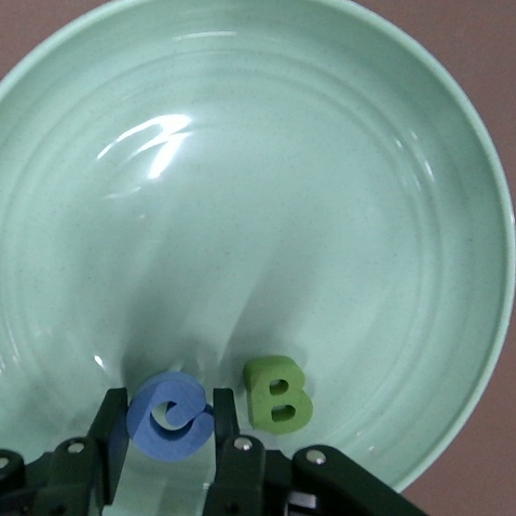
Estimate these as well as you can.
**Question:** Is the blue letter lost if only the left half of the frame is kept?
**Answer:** no

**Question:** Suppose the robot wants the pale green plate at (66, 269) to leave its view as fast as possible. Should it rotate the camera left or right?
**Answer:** right

